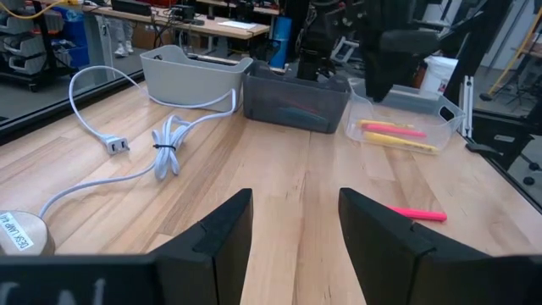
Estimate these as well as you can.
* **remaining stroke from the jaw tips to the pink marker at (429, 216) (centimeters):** 19.3
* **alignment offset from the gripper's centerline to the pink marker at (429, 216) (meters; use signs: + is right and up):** [0.182, -0.130]
